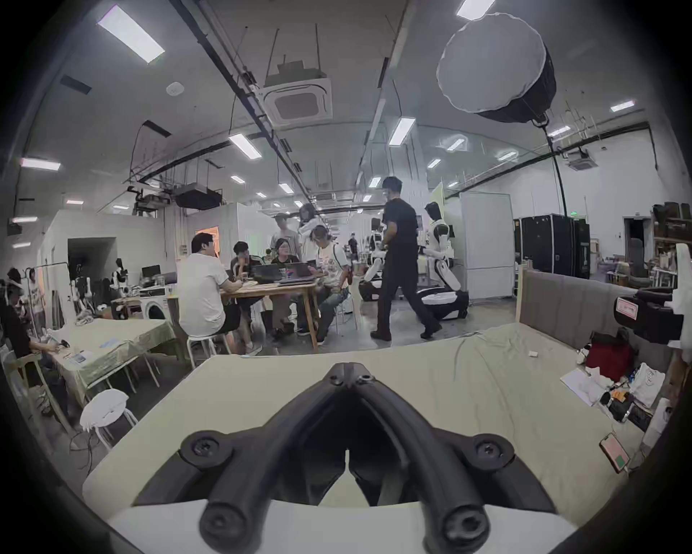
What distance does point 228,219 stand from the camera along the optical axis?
6011 millimetres

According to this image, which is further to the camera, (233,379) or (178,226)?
(178,226)

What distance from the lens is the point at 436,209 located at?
2.421 metres

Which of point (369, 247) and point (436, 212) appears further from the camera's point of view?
point (369, 247)

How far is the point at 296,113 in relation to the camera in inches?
96.37

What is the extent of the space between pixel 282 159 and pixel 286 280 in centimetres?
439.1

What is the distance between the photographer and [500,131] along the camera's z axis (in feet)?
14.940

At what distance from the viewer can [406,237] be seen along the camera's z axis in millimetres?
1930

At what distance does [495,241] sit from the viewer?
2.687 metres

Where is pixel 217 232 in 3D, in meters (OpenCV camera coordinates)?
(-4.447, -1.542, 6.069)

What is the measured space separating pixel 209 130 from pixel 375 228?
4.937m

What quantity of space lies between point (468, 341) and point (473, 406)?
0.516m

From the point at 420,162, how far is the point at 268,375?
6452 millimetres

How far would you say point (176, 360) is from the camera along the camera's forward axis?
152.2 centimetres

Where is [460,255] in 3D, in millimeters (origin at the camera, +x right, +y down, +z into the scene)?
(1878, -370, 3048)

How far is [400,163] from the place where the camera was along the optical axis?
5.397 meters

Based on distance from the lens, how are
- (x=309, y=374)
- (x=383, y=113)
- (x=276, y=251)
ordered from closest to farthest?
(x=309, y=374) → (x=276, y=251) → (x=383, y=113)

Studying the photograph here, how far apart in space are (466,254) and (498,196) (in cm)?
114.6

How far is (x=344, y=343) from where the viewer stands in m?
2.170

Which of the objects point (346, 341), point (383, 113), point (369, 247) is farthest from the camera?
point (383, 113)

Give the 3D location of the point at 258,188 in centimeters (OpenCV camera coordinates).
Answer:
(-341.5, -347.0, 701.2)

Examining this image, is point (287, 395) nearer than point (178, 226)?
Yes

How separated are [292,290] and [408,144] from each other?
19.413 ft
